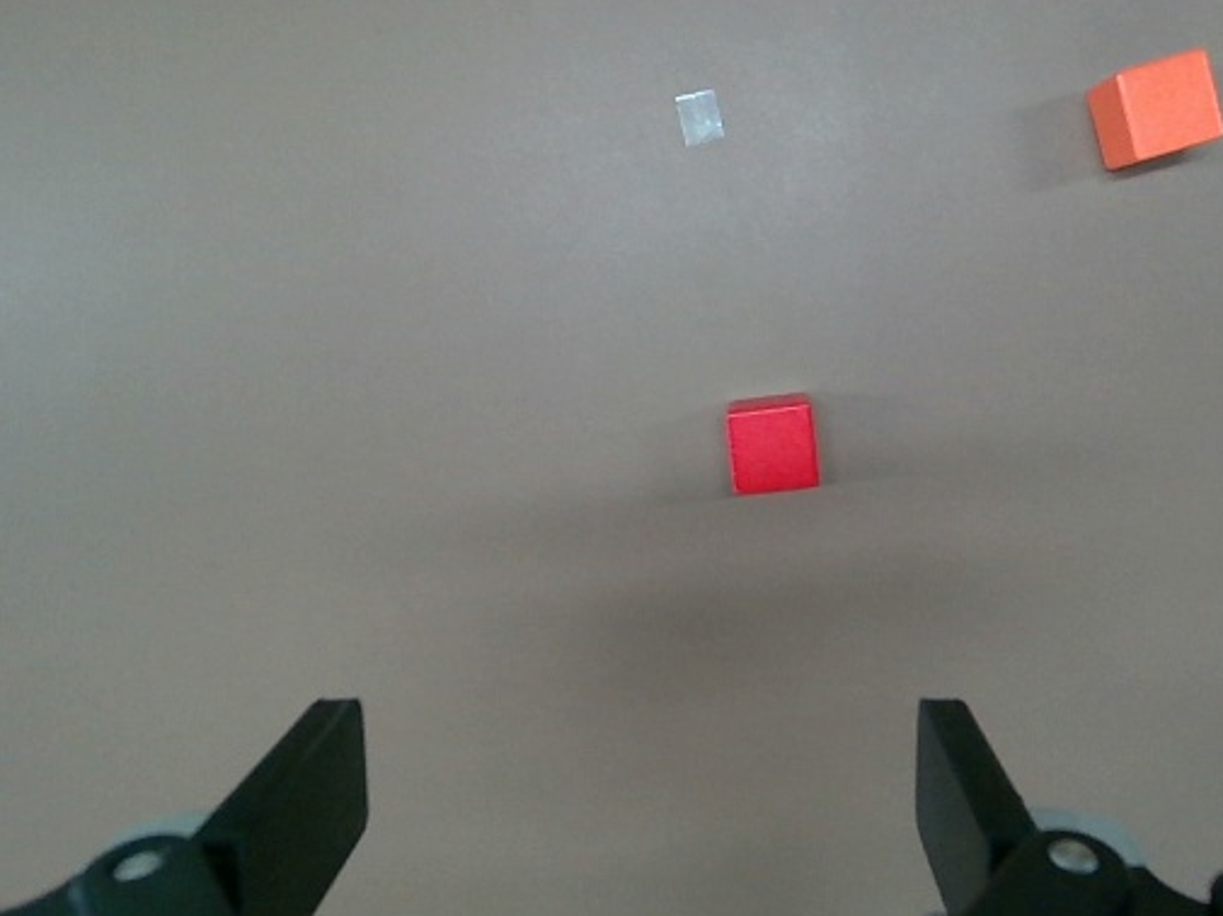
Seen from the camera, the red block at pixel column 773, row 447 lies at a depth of 0.53 m.
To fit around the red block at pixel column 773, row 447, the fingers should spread 0.05 m.
